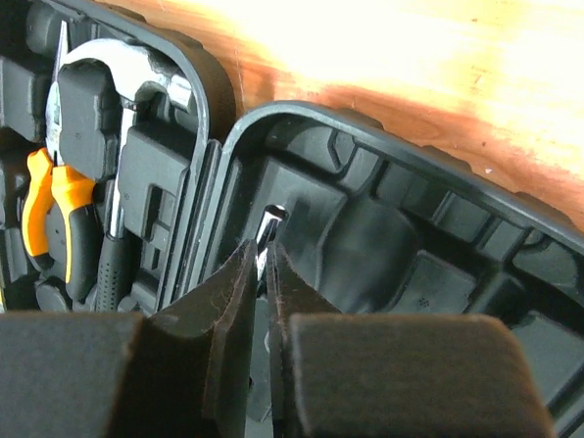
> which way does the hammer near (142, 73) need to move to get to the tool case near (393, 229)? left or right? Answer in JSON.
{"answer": "right"}
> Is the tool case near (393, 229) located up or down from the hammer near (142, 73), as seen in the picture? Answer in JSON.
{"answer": "down"}
